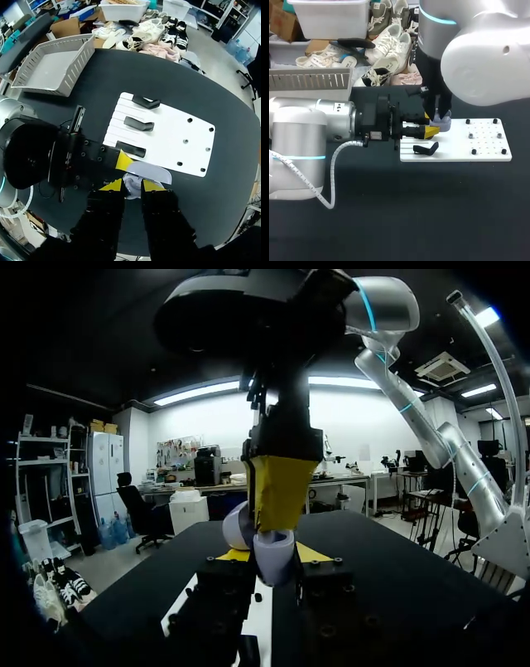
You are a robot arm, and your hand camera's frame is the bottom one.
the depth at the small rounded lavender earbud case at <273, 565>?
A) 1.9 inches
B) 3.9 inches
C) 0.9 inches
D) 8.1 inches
B
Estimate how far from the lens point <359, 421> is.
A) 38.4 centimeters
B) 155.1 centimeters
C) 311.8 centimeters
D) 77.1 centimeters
C
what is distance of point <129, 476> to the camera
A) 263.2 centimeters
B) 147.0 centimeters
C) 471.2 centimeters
B
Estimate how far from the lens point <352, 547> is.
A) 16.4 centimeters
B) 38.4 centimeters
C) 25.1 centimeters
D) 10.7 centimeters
B
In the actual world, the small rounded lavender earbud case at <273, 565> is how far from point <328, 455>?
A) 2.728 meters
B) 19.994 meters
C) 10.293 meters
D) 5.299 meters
A
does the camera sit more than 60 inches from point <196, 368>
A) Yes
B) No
A
